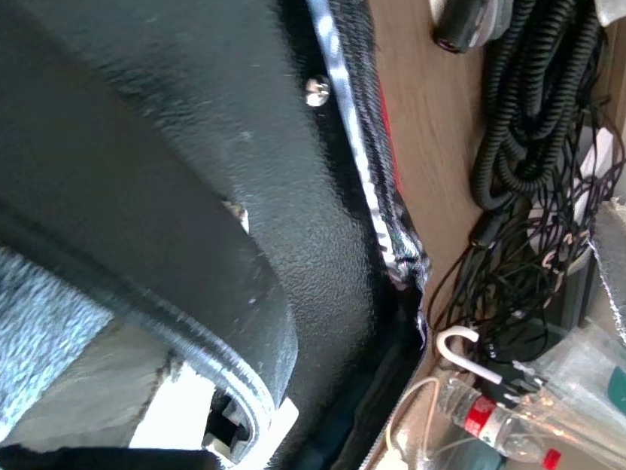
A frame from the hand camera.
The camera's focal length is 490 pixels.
By my estimate, the point at column 534, row 351 is 30 inches from the camera.
Depth-wise, of the point at column 445, row 146 and the point at column 588, row 424, the nearer is the point at column 445, row 146.
The picture puts the point at column 572, row 160 at a depth of 26 inches.
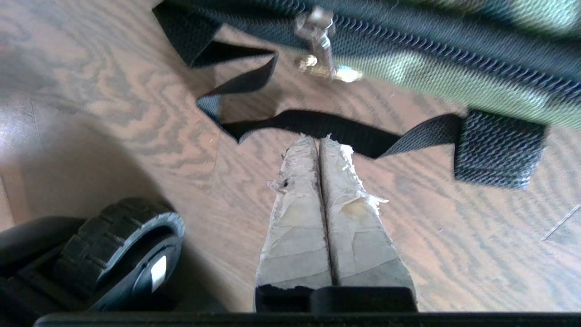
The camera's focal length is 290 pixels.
By my estimate, the point at column 553, row 292 is 10 inches from the camera.
Depth-wise, of the point at column 180, row 157 and the point at column 192, row 240, the nearer is the point at column 180, row 157.
The picture puts the point at column 102, row 191 at a depth of 18 inches.
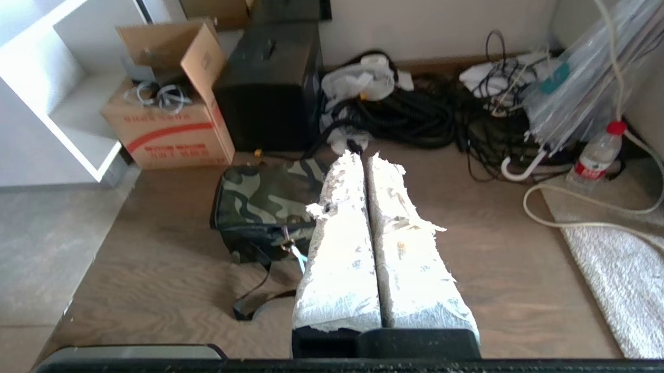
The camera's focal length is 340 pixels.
By my estimate, the point at column 530, row 185 is 36 inches from the camera.
Depth-wise, of the point at column 389, row 52 and the point at column 151, row 113, the nearer is the point at column 151, row 113.
The picture puts the point at column 56, row 60 at a depth of 47 inches.
